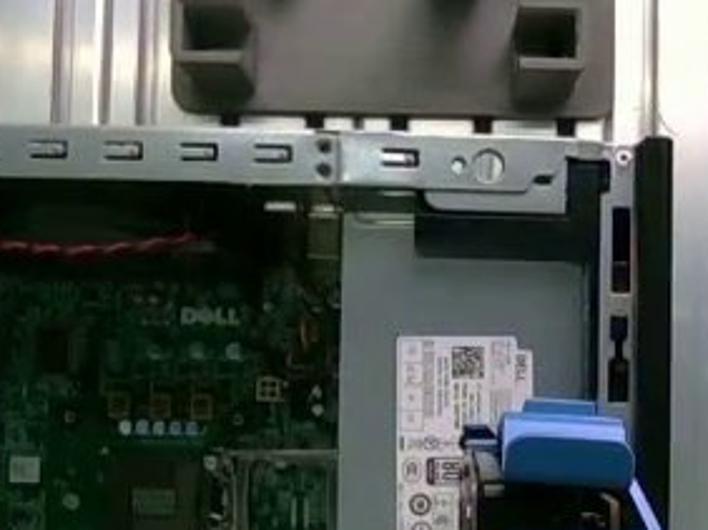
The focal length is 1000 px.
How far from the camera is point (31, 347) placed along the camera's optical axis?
1.524ft

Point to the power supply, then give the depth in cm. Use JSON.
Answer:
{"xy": [438, 450], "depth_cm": 30.7}

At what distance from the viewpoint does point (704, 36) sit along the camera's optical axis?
478 mm

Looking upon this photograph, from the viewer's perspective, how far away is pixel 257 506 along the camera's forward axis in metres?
0.45

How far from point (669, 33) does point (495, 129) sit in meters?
0.10

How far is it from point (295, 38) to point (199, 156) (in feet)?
0.63

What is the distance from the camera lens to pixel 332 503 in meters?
0.44

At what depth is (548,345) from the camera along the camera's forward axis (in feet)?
1.01

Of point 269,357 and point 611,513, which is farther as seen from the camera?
point 269,357

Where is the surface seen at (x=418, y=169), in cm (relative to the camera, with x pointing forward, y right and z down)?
(30.4, 2.0, -2.8)

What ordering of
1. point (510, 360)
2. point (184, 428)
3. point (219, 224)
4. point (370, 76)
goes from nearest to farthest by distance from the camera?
1. point (510, 360)
2. point (219, 224)
3. point (184, 428)
4. point (370, 76)

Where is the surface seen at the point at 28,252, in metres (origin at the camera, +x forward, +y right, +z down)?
(0.319, -0.098, -0.003)

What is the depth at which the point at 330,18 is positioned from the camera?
0.48 metres

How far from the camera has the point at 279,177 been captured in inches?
12.05

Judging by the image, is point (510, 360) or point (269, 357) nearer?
point (510, 360)

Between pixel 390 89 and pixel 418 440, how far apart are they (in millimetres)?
219

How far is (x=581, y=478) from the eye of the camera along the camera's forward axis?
0.397ft
